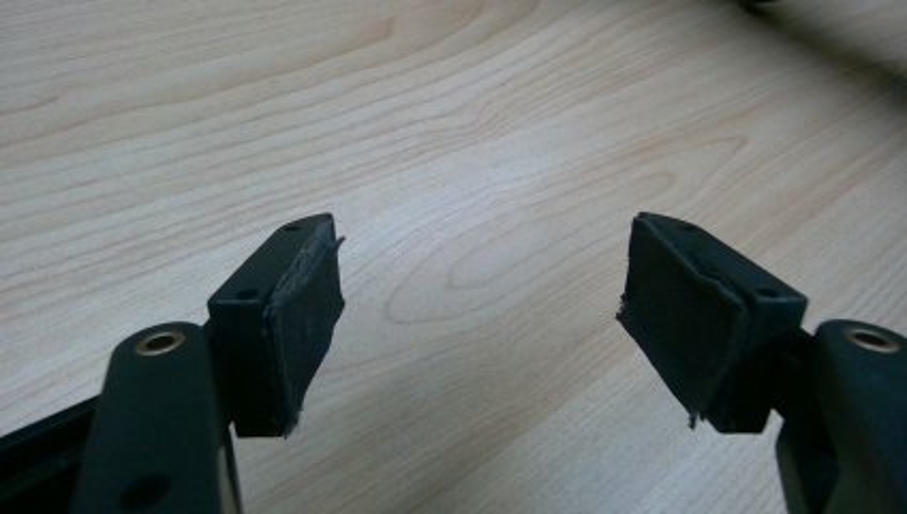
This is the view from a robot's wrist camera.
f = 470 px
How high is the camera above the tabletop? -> 124 mm
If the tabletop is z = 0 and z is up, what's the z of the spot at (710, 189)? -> 0 mm
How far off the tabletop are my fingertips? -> 37 mm
